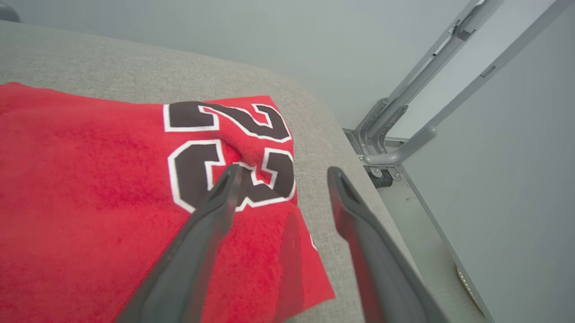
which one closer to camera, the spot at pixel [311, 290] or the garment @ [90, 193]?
the garment @ [90, 193]
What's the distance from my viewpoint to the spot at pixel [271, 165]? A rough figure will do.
133 millimetres
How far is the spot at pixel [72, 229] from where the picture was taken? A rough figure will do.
82 millimetres
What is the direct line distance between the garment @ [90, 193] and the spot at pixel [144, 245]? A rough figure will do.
33 millimetres
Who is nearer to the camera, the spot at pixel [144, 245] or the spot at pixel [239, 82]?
the spot at pixel [144, 245]
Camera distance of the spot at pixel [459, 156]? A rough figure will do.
599 millimetres
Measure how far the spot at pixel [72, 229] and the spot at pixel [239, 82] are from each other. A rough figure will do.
216 millimetres
